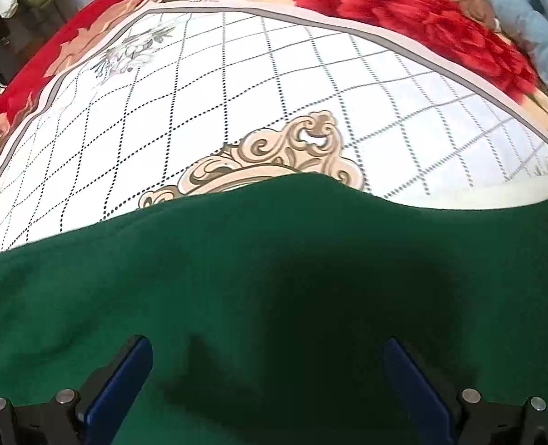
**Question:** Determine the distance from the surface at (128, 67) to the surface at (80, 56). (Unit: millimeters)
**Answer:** about 193 mm

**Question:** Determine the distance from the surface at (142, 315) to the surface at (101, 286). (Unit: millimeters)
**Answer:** about 33 mm

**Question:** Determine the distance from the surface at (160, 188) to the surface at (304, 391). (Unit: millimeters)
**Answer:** about 201 mm

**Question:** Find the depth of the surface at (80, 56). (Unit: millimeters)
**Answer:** about 372 mm

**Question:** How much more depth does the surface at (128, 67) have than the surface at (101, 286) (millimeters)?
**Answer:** about 194 mm

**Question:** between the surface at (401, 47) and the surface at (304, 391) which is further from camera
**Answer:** the surface at (401, 47)

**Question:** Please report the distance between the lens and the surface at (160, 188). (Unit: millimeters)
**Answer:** about 233 mm

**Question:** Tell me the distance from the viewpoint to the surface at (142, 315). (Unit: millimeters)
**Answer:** about 124 mm

